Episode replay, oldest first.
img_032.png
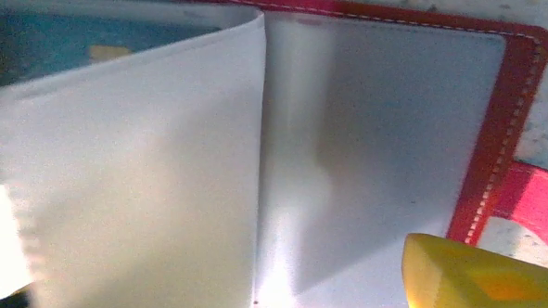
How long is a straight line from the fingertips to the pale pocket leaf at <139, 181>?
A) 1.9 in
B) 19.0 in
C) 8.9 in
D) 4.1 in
A) 1.9 in
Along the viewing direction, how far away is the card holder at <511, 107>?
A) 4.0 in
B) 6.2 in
A) 4.0 in
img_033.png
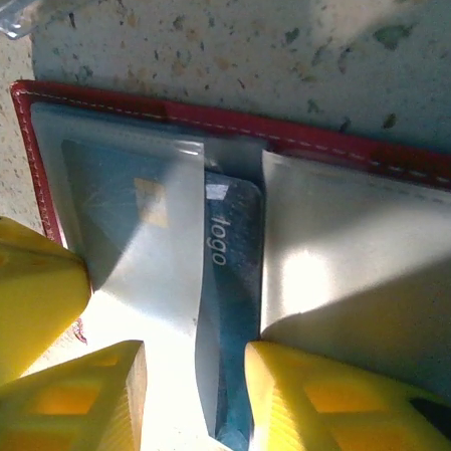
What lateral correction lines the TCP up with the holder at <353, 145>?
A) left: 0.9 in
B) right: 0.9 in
B) right: 0.9 in
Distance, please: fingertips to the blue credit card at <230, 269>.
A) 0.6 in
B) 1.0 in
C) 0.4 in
B) 1.0 in
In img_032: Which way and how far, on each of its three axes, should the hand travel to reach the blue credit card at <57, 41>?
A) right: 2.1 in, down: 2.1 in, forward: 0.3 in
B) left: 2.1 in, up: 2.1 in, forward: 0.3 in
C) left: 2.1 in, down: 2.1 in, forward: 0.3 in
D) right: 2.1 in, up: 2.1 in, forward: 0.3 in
B) left: 2.1 in, up: 2.1 in, forward: 0.3 in
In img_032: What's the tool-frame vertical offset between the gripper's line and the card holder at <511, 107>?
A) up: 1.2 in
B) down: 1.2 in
A) up: 1.2 in
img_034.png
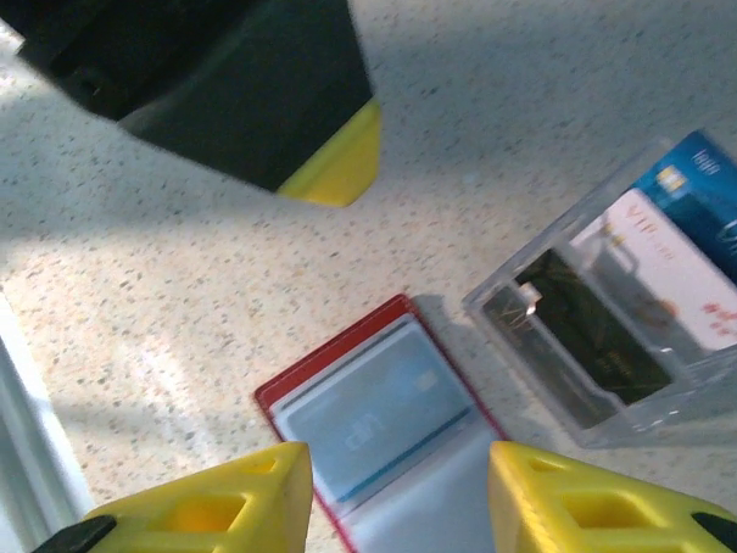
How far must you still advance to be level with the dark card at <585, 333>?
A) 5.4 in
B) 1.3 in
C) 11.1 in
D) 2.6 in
A) 5.4 in
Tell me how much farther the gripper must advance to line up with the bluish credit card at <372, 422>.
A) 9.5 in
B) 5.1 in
B) 5.1 in
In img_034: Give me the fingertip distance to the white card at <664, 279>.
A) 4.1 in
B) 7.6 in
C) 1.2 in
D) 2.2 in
B) 7.6 in
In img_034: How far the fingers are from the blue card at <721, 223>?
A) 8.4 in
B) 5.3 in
A) 8.4 in
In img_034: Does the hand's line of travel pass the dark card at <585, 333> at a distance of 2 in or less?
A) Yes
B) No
B) No
